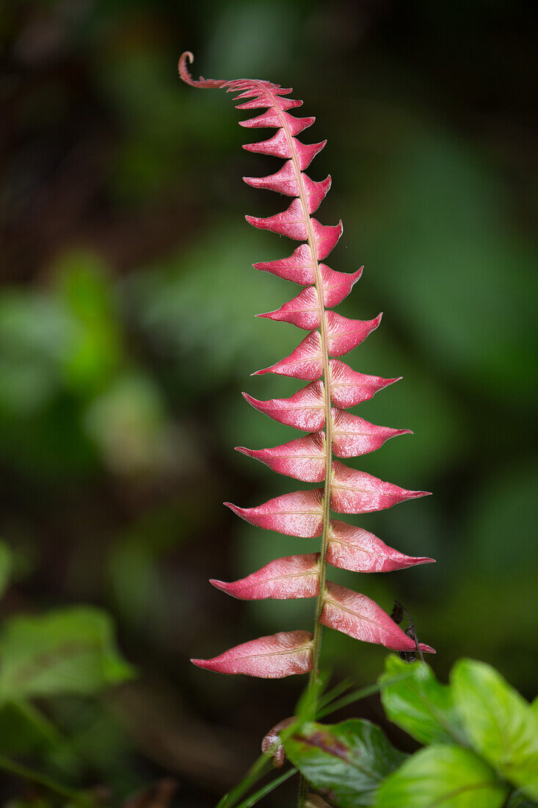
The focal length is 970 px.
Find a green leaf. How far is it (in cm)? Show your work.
Position in the image: (420, 703)
Endpoints: (385, 660), (464, 745)
Apparent span = √((464 - 385)² + (745 - 660)²) = 116 px
True span ≈ 4.0 cm
Distance = focal length · true span / apparent span = 970 · 4.0 / 116 = 33.4 cm
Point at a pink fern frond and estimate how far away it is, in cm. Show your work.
Position in the image: (310, 415)
Endpoints: (286, 90), (315, 672)
Apparent span = √((315 - 286)² + (672 - 90)²) = 583 px
True span ≈ 21.2 cm
Distance = focal length · true span / apparent span = 970 · 21.2 / 583 = 35.3 cm
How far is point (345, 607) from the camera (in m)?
0.35
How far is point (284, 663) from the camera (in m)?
0.35
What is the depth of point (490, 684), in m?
0.31
